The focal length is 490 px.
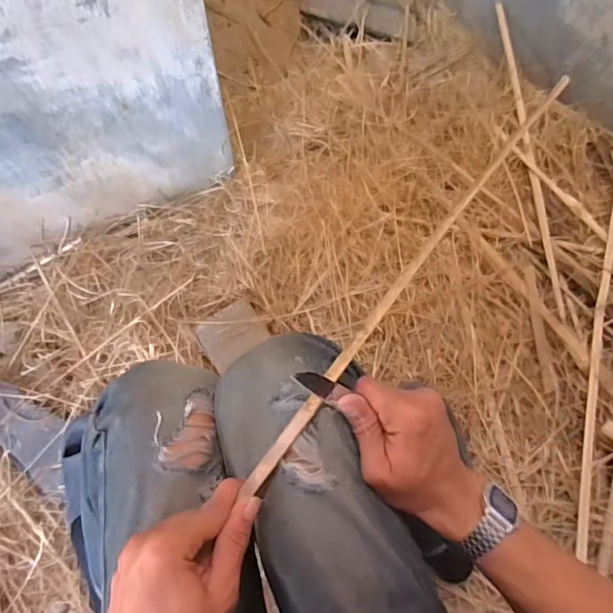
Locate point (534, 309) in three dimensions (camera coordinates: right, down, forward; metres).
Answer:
(0.388, 0.004, 0.837)

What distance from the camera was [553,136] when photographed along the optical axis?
3.215ft

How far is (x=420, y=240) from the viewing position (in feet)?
2.97

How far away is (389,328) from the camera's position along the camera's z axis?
2.806 feet

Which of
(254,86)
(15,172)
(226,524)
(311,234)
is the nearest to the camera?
(226,524)

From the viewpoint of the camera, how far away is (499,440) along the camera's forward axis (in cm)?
80.9

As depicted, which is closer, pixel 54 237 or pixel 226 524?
pixel 226 524

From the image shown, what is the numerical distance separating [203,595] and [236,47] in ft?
3.92

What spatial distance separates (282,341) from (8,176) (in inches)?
23.32

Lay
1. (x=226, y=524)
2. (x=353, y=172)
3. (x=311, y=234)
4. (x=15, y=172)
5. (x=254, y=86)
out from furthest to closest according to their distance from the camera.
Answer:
1. (x=254, y=86)
2. (x=353, y=172)
3. (x=311, y=234)
4. (x=15, y=172)
5. (x=226, y=524)

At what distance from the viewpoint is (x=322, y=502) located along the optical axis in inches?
14.25

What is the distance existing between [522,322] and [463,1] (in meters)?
0.84

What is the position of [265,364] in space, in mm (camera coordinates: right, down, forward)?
(-33, 47, 399)

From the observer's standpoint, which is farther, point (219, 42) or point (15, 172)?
point (219, 42)

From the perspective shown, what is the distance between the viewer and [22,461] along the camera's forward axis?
79.2 centimetres

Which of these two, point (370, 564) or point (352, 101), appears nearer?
point (370, 564)

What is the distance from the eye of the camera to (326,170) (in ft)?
3.27

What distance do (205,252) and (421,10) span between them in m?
0.86

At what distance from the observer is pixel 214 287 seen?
0.91 meters

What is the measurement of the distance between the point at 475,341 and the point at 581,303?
0.667 feet

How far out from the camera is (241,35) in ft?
3.96

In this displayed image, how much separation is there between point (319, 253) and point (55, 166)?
448 mm

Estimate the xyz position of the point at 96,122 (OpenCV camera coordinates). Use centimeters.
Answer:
(-31.6, -27.7, 74.2)
